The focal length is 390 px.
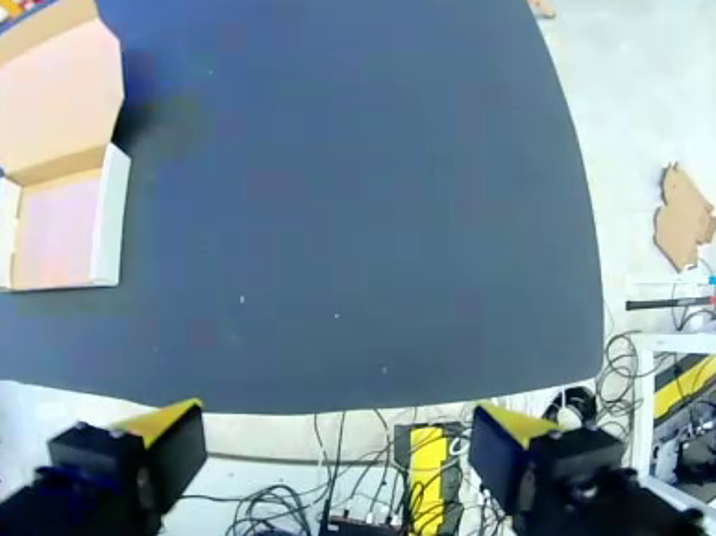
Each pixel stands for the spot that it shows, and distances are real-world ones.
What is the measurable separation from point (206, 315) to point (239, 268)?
0.053m

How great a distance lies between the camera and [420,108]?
0.362 metres

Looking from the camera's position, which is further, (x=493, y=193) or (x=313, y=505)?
(x=313, y=505)

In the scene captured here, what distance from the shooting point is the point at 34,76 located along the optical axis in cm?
27.7

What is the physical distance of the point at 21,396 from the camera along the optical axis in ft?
3.498

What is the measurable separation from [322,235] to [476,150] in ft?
0.560

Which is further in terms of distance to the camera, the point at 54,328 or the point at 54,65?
the point at 54,328

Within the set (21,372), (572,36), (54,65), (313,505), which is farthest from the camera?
(572,36)

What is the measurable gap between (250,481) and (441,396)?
846mm

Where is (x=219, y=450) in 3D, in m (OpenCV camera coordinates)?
(-0.394, 0.532, 0.984)

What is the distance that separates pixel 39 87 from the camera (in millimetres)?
283

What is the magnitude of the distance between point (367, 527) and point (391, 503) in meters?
0.098

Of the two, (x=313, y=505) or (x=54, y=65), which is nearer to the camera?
(x=54, y=65)

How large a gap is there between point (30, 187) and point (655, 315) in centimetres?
166.9

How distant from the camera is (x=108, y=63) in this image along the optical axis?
28.1 cm

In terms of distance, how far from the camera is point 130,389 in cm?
32.6

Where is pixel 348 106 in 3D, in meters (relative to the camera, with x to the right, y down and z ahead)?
(-0.008, -0.161, 0.363)

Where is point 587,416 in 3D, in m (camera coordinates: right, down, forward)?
(0.743, 0.477, 1.024)

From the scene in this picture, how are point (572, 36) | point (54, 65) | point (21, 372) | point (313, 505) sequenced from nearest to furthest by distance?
point (54, 65)
point (21, 372)
point (313, 505)
point (572, 36)

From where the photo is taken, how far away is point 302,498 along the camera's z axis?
0.908 meters

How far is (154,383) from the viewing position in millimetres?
327

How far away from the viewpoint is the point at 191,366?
32.8cm

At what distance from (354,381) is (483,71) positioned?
1.132ft
